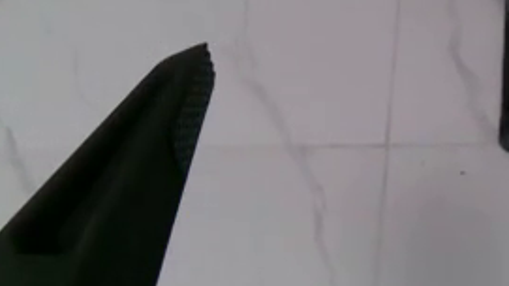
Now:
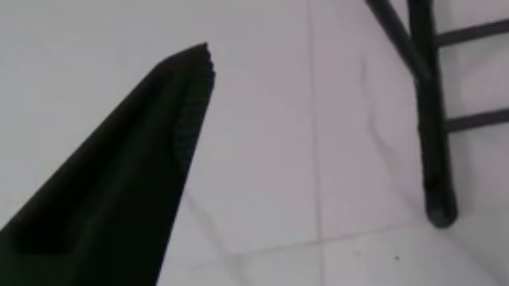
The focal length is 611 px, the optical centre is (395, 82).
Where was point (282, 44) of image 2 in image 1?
out of view
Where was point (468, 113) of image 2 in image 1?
out of view
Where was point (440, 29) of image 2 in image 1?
out of view
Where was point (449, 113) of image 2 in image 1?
out of view
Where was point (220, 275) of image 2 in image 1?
[282, 161]
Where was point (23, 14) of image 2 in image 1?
out of view
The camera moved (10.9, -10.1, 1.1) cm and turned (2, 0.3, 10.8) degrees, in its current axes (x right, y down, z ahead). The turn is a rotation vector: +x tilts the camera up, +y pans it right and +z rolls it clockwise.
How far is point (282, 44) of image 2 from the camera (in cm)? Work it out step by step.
Same point in image 1: out of view, so can't triangulate
Depth ≈ 101.4 cm
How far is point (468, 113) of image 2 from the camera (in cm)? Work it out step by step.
Same point in image 1: out of view, so can't triangulate
Depth ≈ 86.9 cm
